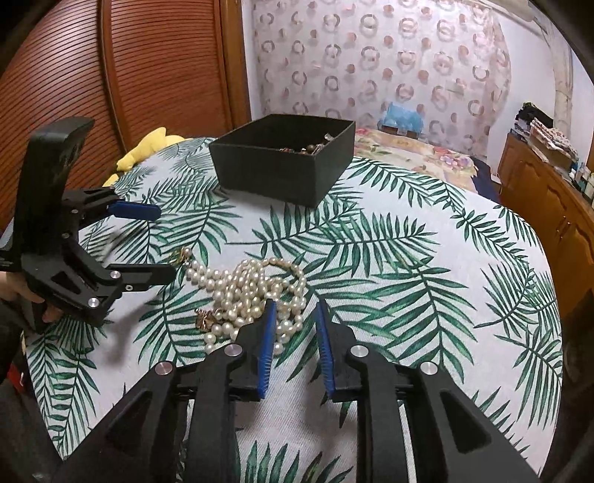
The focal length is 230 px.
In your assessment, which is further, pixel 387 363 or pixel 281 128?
pixel 281 128

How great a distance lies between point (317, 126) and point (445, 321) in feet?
0.868

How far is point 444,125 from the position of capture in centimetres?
139.0

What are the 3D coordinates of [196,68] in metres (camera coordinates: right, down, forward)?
(-0.525, -0.968, 0.839)

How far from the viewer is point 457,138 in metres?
1.386

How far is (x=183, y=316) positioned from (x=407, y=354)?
0.152 meters

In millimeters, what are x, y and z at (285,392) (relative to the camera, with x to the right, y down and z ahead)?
(-6, 78, 109)

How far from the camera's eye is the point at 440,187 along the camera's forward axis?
0.237 metres

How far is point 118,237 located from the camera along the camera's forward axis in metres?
0.211

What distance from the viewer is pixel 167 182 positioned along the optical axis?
0.936 feet

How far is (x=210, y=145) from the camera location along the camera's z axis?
0.709 ft

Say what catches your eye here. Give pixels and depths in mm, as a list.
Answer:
- yellow plush toy (148, 146): 576 mm

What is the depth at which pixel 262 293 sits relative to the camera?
140mm

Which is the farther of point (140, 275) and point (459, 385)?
point (140, 275)

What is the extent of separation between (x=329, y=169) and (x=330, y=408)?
20.1 centimetres

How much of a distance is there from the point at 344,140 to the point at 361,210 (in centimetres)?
8.2

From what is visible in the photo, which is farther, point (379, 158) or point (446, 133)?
point (446, 133)

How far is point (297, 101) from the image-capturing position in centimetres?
185.6
